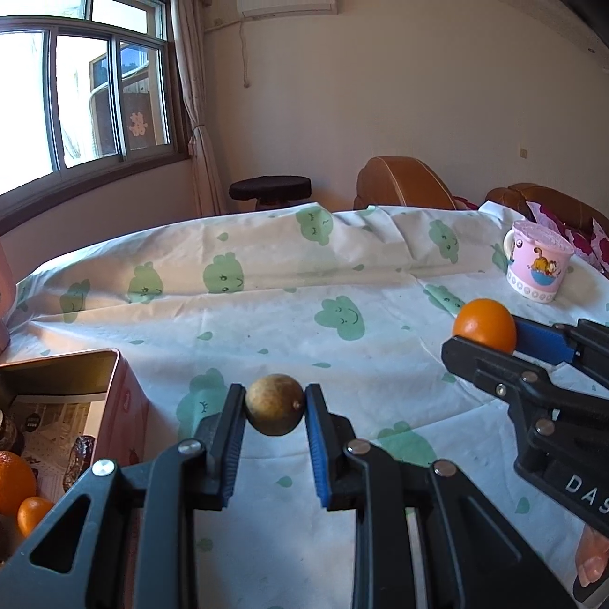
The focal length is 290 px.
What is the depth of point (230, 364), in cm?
20.6
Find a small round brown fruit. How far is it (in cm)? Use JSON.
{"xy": [276, 404], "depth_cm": 10.2}
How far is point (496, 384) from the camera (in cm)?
8.5
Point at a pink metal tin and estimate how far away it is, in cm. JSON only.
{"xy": [121, 375], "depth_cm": 15.5}
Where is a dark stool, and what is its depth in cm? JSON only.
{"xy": [271, 189], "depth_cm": 178.2}
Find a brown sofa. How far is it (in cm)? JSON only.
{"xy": [404, 183], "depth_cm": 107.5}
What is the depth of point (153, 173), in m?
1.556
